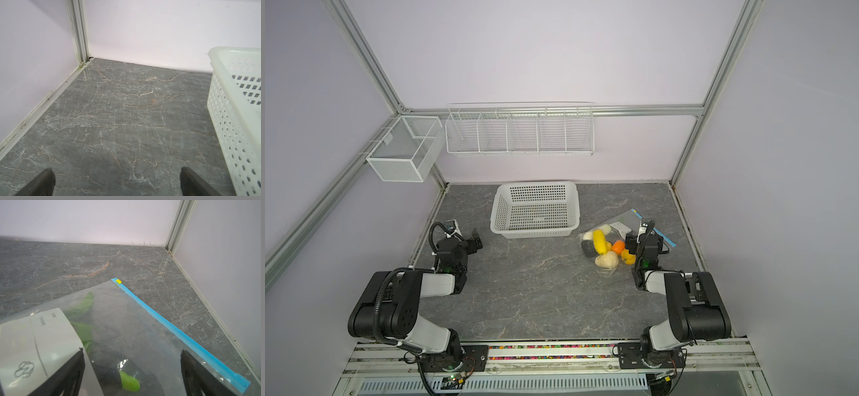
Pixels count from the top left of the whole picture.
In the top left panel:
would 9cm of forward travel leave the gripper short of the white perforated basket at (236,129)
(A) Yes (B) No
B
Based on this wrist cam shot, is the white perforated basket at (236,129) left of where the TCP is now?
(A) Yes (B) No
B
